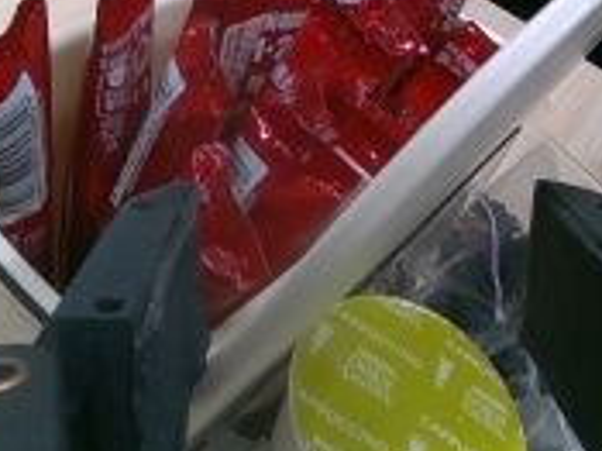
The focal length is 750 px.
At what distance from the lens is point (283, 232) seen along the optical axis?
0.457 feet

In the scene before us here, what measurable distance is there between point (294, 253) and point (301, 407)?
28mm

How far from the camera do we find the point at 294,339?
0.141 metres

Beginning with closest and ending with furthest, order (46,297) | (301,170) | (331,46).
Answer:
1. (46,297)
2. (301,170)
3. (331,46)

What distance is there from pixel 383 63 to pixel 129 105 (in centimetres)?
6.2

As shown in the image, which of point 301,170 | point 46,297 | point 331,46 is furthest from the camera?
point 331,46

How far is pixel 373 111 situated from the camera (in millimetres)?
164

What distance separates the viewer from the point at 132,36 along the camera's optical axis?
0.478 feet

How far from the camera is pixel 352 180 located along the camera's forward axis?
0.137 meters

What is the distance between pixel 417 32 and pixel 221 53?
0.065 m

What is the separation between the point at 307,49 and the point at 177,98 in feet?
0.153

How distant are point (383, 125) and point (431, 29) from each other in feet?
0.201

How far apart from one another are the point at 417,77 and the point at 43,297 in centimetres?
13.0

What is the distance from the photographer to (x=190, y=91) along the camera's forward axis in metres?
0.140

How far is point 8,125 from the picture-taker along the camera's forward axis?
4.94 inches

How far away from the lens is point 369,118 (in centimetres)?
16.2

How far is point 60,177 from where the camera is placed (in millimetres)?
162

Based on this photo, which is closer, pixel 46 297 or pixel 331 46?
pixel 46 297

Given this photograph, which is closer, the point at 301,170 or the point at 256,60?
the point at 301,170

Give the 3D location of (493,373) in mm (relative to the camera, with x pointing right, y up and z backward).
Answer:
(42, -32, -163)

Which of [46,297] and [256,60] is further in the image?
[256,60]

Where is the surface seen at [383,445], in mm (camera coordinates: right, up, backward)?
(15, -41, -140)

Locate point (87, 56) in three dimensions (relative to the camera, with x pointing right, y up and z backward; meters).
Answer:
(-0.044, 0.035, -0.151)
